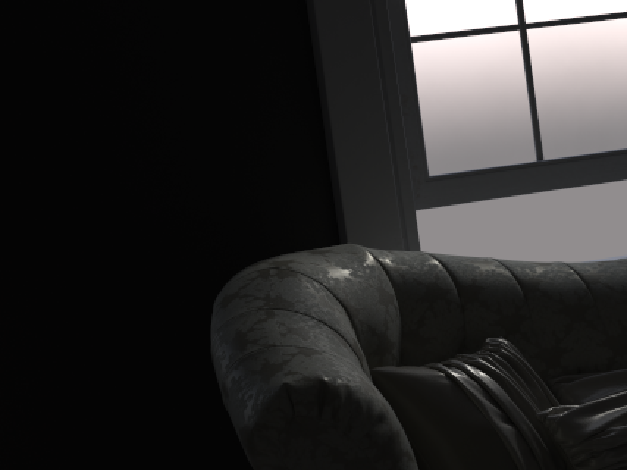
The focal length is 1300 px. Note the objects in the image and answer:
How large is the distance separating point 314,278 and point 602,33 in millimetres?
1671

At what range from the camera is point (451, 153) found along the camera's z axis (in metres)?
4.27

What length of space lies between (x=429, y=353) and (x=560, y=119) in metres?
1.20

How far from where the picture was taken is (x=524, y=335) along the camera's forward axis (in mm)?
3607

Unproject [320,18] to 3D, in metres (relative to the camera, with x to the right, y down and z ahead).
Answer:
(0.02, -0.68, 4.08)

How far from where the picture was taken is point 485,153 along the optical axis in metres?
4.29

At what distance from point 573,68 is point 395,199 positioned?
782 mm

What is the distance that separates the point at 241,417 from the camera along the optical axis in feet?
8.56

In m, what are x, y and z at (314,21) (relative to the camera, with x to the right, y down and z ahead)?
(0.01, -0.67, 4.10)

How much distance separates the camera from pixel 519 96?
430cm

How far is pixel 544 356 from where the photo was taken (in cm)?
360

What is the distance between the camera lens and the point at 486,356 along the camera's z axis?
340 centimetres

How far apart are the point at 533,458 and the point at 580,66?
1650mm

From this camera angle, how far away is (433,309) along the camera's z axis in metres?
3.53

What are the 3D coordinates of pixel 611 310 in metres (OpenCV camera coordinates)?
(0.85, 0.22, 3.68)

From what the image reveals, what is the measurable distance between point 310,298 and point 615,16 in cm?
185

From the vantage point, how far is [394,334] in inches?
133

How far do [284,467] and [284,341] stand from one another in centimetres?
34
